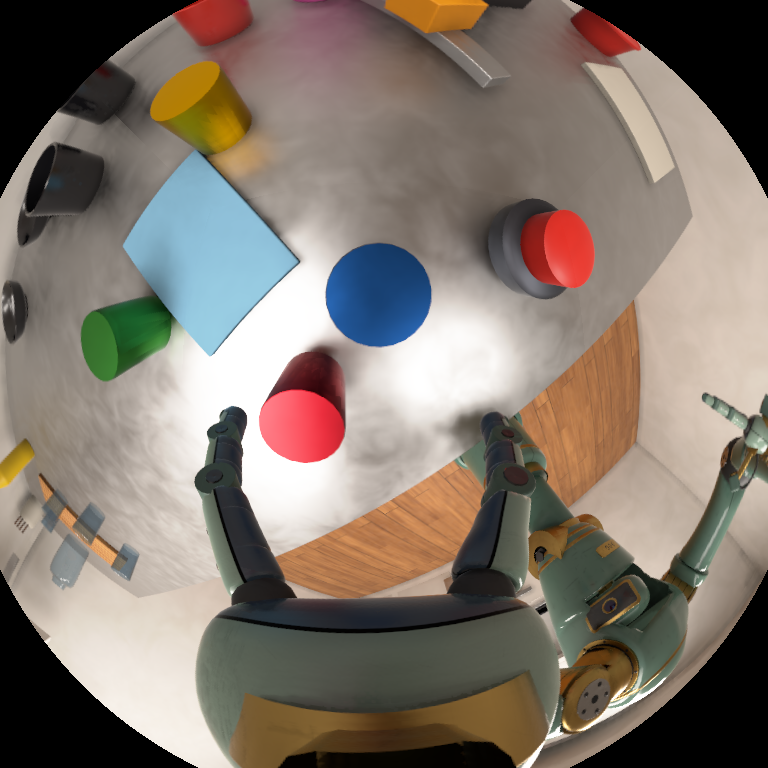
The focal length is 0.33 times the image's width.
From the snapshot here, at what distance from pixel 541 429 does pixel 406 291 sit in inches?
74.58

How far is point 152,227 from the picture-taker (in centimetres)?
14.6

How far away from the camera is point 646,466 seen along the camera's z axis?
180.6 centimetres

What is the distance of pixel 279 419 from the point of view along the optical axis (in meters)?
0.17

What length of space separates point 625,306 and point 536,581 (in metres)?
2.50

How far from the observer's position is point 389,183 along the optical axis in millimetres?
183

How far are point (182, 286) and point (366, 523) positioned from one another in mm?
1951

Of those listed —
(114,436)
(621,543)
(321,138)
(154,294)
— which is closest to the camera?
(321,138)

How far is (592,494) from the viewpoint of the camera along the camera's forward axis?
85.66 inches

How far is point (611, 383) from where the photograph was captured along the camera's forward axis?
1.58 metres

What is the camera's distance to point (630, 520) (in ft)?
5.22

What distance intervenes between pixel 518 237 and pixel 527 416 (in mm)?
1640

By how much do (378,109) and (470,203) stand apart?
136 mm

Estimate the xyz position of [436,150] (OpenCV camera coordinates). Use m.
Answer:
(0.050, -0.224, 0.171)

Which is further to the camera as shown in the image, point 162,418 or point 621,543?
point 621,543

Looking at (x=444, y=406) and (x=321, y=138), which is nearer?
(x=321, y=138)

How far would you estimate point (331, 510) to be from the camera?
1.102 ft

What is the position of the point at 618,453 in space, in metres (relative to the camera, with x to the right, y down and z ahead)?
(2.801, 0.830, 2.082)

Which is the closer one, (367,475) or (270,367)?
(270,367)

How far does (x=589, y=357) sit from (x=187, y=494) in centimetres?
214.4

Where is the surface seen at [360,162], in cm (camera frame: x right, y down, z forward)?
(-2.1, -20.0, 17.1)

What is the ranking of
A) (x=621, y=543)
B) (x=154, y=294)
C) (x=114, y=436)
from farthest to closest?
(x=621, y=543), (x=114, y=436), (x=154, y=294)

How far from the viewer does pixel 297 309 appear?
0.22 m
